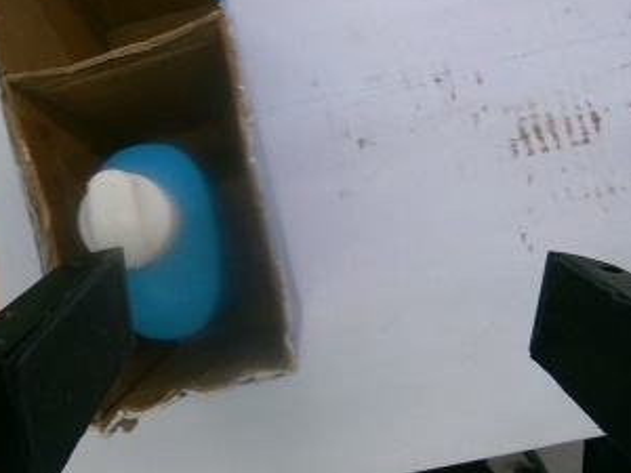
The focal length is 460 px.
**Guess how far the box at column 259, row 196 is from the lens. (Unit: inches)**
It's roughly 7.5 inches from the lens.

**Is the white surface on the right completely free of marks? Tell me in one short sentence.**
No, it has brownish marks on it.

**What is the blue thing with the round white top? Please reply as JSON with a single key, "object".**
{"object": "bottle"}

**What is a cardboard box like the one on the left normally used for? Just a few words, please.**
Storing or carrying things

